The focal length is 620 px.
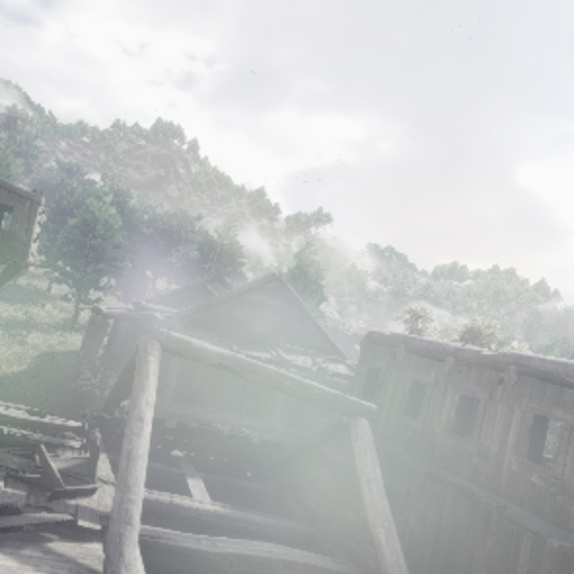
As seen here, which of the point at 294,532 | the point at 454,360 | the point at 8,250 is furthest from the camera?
the point at 8,250

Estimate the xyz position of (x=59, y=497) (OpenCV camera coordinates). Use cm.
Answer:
(-383, 353, 1036)

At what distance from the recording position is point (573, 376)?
11.8 m

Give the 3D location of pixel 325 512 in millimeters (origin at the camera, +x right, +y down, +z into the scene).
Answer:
(791, 4799, 13383)

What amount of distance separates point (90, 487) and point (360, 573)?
508cm

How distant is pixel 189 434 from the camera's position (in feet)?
52.3

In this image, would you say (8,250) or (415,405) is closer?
(415,405)

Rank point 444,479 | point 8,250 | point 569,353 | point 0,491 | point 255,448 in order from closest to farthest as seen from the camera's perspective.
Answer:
1. point 0,491
2. point 444,479
3. point 255,448
4. point 8,250
5. point 569,353

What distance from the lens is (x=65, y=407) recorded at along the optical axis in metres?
28.1

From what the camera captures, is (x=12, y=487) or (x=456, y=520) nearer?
(x=12, y=487)

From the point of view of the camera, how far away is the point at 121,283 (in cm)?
7802

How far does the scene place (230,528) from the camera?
1280 cm

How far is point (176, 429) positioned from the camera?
1560 cm

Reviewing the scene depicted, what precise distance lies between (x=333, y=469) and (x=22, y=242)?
16.9 meters

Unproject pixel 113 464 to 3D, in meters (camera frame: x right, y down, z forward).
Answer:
(-3.96, 4.03, 14.08)

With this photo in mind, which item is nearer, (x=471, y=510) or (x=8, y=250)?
(x=471, y=510)

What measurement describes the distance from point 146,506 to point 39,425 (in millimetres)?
5180

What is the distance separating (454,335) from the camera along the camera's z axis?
31.8 m

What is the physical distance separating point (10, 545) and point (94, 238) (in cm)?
3563

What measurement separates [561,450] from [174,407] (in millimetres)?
15839

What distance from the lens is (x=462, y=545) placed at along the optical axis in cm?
1329

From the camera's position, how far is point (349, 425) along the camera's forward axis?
1358 cm

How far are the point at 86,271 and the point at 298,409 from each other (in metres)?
20.9
